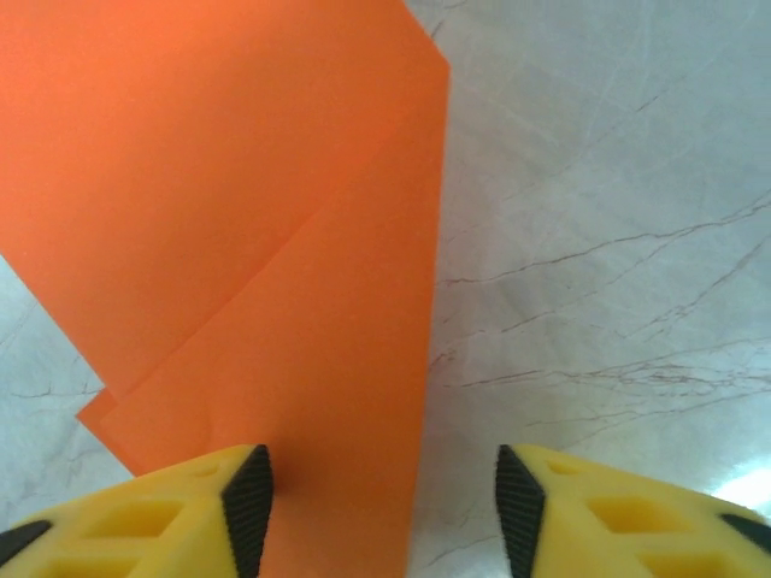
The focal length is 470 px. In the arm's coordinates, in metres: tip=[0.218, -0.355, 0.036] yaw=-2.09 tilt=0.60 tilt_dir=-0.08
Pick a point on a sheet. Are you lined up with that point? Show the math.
Sheet: at (241, 217)
Where the gripper would land if lowered vertically: (404, 446)
Offset right in the image: about -0.041 m
Offset up in the image: about 0.056 m
Image right, in the arm's axes = (cos(yaw), sin(yaw)) = (cos(-2.09), sin(-2.09)) = (-0.496, -0.868)
Image up, in the arm's axes = (-sin(yaw), cos(yaw)) = (0.868, -0.496)
Move = offset right * image right + offset up * image up = -0.041 * (-0.496, -0.868) + 0.056 * (0.868, -0.496) = (0.069, 0.008) m
New position = tip + move = (0.218, -0.355) + (0.069, 0.008) = (0.287, -0.347) m
Distance to move = sqrt(0.069^2 + 0.008^2) = 0.069 m
Lined up (within 0.02 m)? 0.069 >= 0.02, so no
